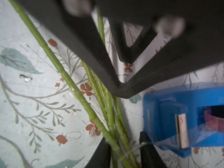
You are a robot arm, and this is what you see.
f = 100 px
sideways + vertical offset from gripper axis to the metal cutter near (x=181, y=129)
(Unit: cm) A rough figure will do. Use a full sentence. -> Along its own axes, the gripper should go toward the metal cutter near (x=181, y=129) by 4 cm right and 3 cm up.
